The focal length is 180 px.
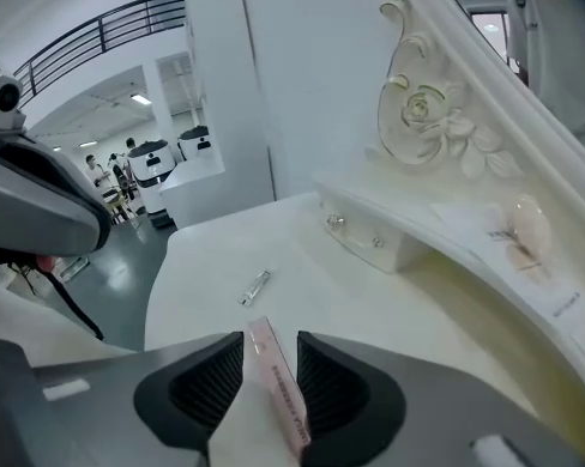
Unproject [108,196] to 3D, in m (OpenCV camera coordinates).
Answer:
(-3.207, -0.711, 2.223)

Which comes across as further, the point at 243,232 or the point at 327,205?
the point at 243,232

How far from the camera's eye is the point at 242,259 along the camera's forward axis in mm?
264

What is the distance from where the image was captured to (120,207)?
93.77 inches

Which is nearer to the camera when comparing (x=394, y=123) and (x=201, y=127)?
(x=394, y=123)

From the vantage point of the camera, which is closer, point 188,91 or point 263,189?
point 263,189

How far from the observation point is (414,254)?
0.210 meters

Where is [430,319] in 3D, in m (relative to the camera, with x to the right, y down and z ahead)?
(0.152, 0.089, 0.162)

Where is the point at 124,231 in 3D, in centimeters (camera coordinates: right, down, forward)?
(-263.8, -6.5, 214.3)

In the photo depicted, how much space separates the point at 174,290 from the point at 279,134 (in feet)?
2.374

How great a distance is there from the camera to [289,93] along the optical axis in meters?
0.547

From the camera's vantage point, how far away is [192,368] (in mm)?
55

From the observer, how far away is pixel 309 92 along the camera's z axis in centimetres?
45.4

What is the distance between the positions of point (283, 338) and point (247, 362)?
1.63 inches

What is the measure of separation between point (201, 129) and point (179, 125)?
2.212 metres

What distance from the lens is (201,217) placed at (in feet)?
3.001

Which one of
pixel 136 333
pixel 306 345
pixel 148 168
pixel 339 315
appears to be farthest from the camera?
pixel 148 168

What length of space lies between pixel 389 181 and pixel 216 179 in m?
0.836

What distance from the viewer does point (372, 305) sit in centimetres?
18.5

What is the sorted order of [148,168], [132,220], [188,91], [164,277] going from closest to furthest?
[164,277], [148,168], [132,220], [188,91]

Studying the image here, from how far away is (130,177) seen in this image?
2.315 metres

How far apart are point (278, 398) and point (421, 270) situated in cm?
22.9

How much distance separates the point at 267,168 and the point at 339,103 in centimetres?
62.1
